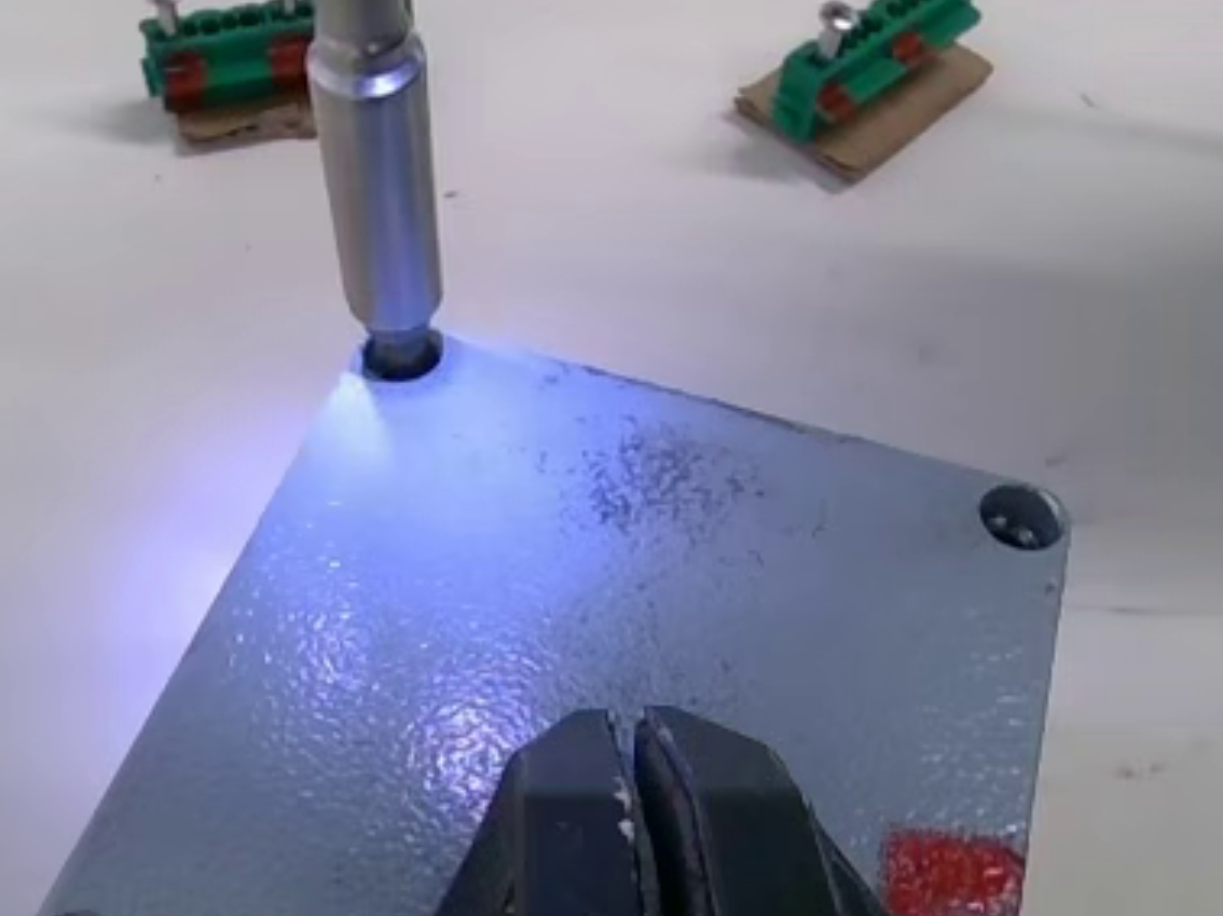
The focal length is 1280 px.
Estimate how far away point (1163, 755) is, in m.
0.170
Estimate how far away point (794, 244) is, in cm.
21.9
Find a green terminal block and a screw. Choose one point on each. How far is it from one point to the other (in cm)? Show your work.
Green terminal block: pixel (926, 14), depth ≈ 22.6 cm
Screw: pixel (839, 21), depth ≈ 21.2 cm
Difference in the image plane ≈ 2.1 cm
Depth difference = 22.6 - 21.2 = 1.4 cm
Distance = √(difference in the image plane² + depth difference²) = √(2.1² + 1.4²) = 2.5 cm
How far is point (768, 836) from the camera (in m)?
0.076
